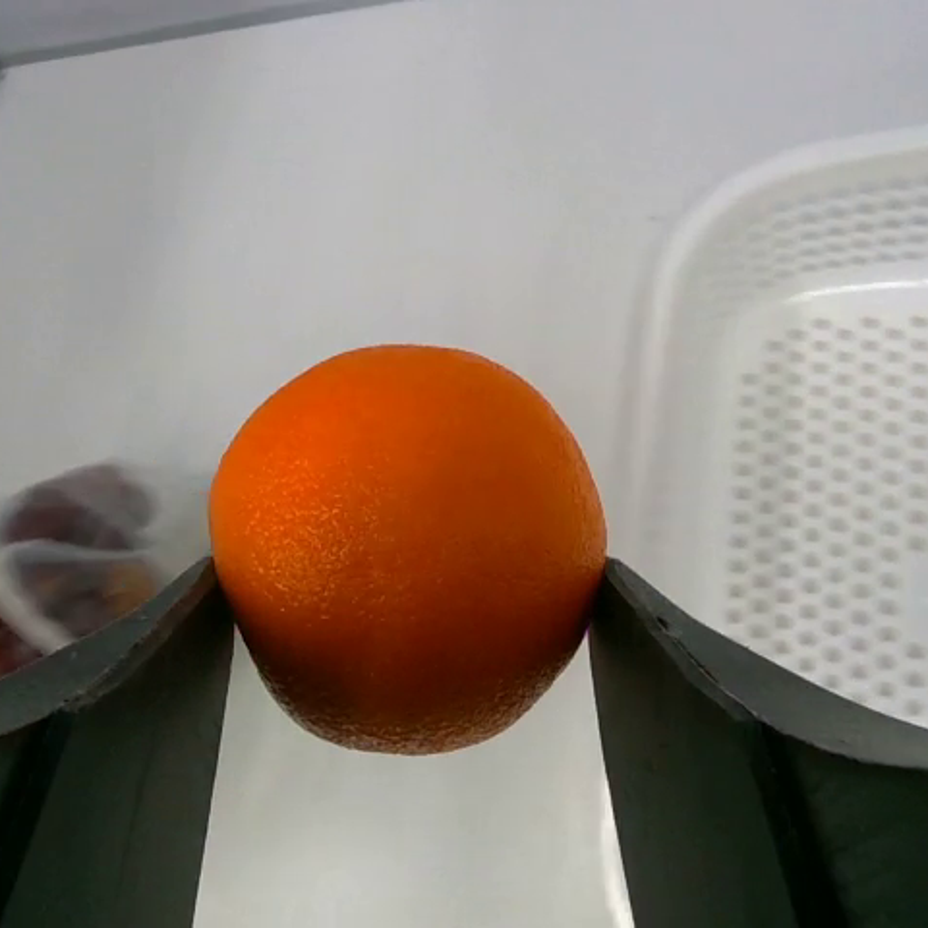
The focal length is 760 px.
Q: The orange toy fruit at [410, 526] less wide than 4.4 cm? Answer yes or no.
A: no
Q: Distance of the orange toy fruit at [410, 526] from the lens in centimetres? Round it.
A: 11 cm
